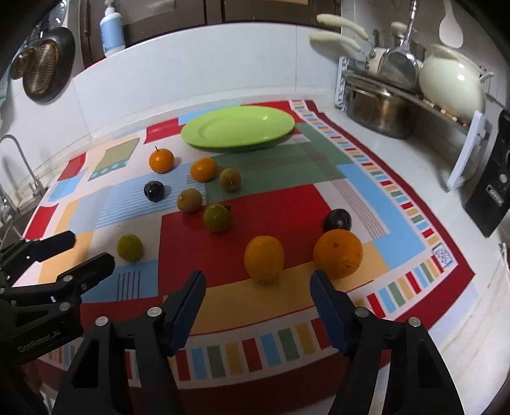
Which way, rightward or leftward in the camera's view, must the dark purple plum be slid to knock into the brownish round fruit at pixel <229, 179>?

Leftward

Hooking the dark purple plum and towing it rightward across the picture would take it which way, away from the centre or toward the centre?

Away from the centre

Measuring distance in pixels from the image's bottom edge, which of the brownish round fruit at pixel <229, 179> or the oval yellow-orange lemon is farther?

The brownish round fruit

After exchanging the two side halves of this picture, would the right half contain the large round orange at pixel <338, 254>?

No

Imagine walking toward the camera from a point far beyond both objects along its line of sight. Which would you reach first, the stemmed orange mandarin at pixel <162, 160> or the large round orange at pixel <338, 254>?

The stemmed orange mandarin

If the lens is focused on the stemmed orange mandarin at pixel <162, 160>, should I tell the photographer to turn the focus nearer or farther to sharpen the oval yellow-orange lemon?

Nearer

